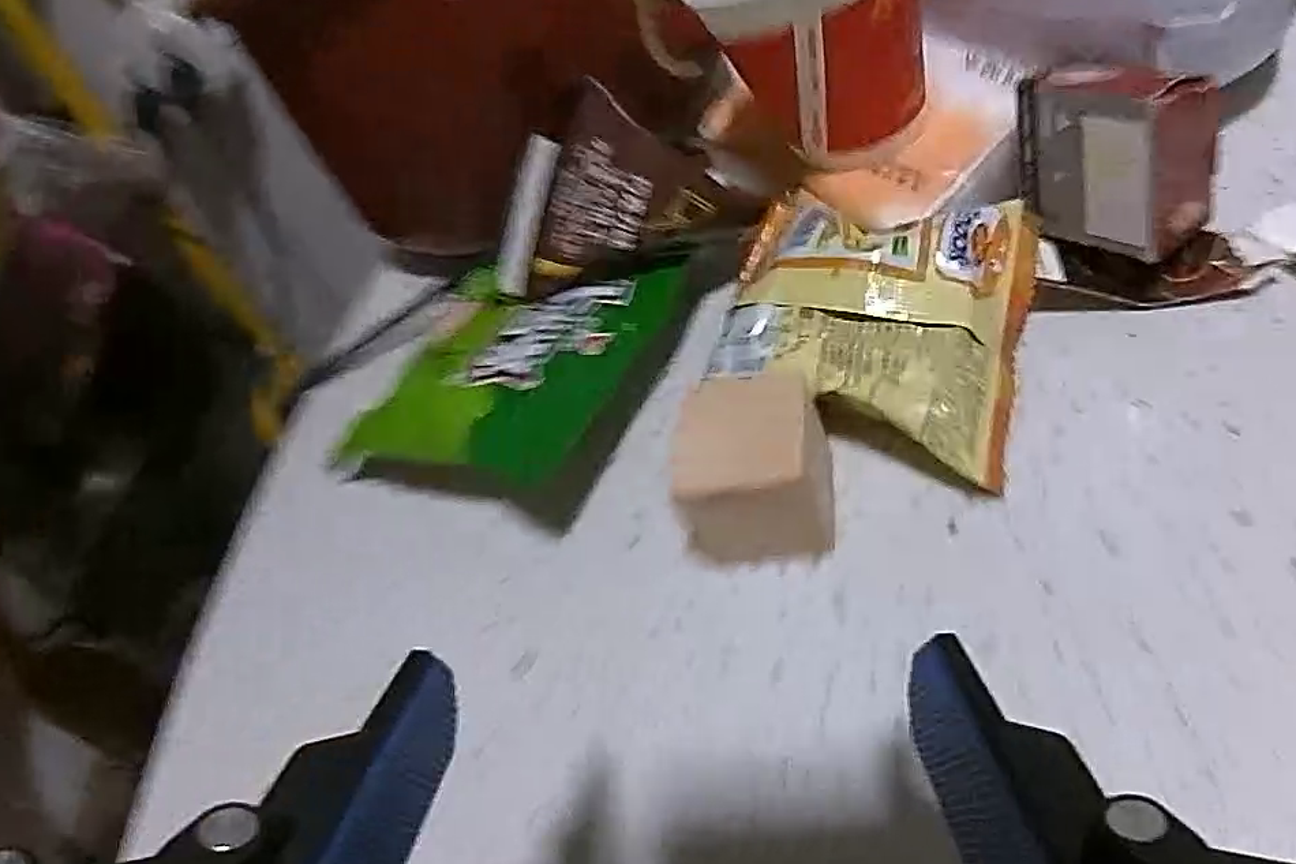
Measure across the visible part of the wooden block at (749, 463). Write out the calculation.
Real size ≈ 4.9 cm
Endpoints: (742, 378), (758, 560)
Apparent size = sqrt((758 - 742)^2 + (560 - 378)^2) = 183 px
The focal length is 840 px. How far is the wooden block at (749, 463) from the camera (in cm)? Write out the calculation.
Distance = focal length * real size / apparent size = 840 * 4.9 / 183 = 22.5 cm
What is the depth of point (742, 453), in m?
0.210
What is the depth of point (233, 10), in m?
0.268
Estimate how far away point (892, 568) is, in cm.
21.4
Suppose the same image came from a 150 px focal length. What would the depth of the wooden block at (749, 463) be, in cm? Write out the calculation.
Distance = focal length * real size / apparent size = 150 * 4.9 / 183 = 4.0 cm
